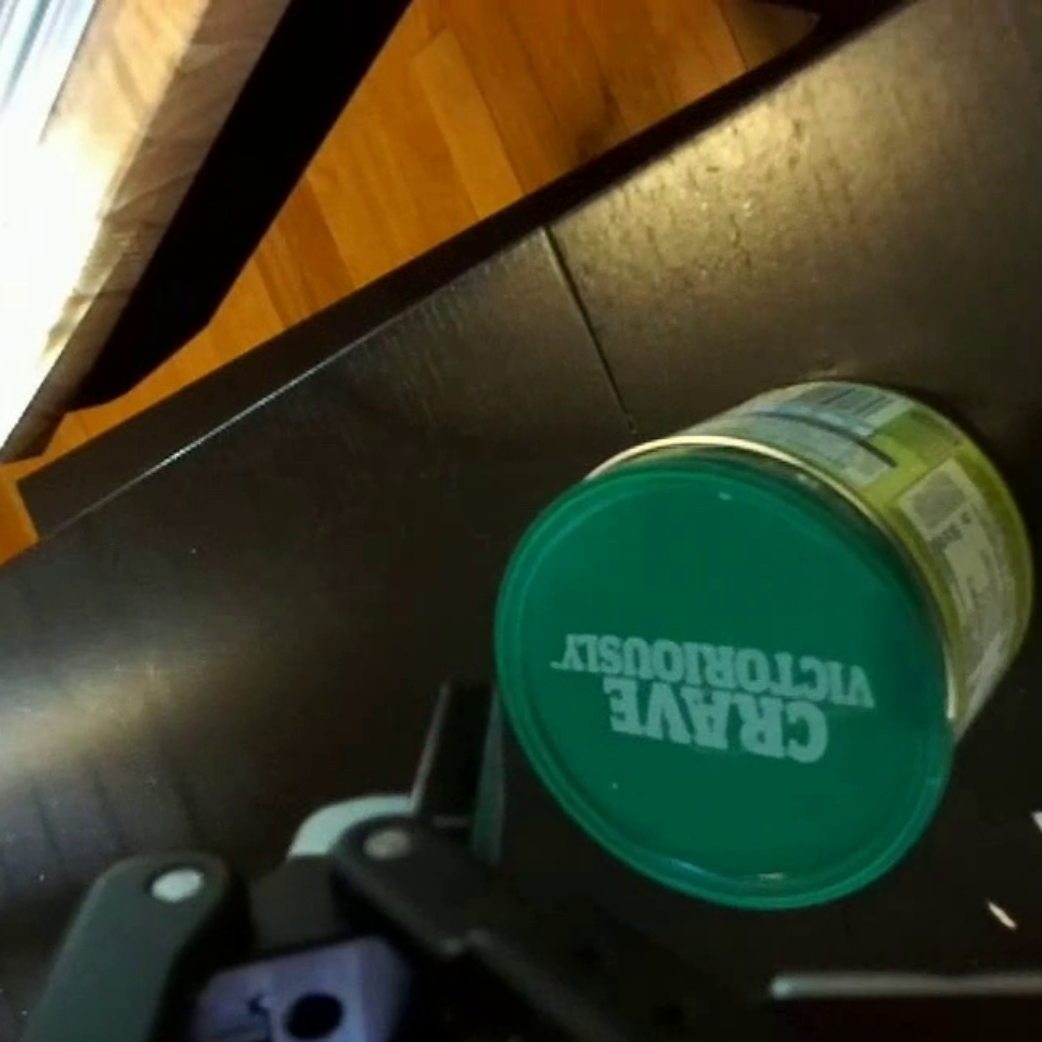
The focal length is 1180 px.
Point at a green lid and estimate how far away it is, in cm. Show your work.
Position in the image: (717, 643)
Endpoints: (683, 452), (763, 907)
Size in the image = √((763 - 683)² + (907 - 452)²) = 462 px
Physical size ≈ 8.7 cm
Depth = focal length × physical size / size in the image = 1180 × 8.7 / 462 = 22.2 cm
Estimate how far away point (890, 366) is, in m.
0.251
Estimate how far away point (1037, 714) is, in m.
0.259
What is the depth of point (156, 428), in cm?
89.8
